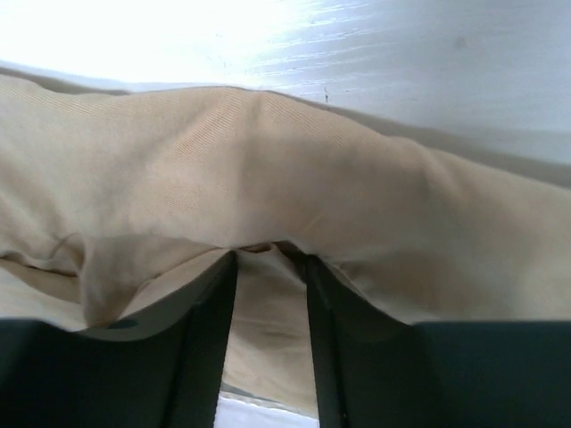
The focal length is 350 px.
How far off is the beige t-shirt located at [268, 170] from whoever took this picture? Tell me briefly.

The camera sees the beige t-shirt located at [268, 170] at a depth of 0.120 metres.

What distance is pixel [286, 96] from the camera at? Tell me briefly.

The camera is separated from pixel [286, 96] by 0.106 metres.

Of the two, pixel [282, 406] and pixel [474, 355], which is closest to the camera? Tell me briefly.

The nearer to the camera, of pixel [282, 406] and pixel [474, 355], is pixel [474, 355].

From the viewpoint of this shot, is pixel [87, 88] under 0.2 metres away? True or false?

True.

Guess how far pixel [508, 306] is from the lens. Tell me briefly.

The estimated depth of pixel [508, 306] from the camera is 0.128 metres.

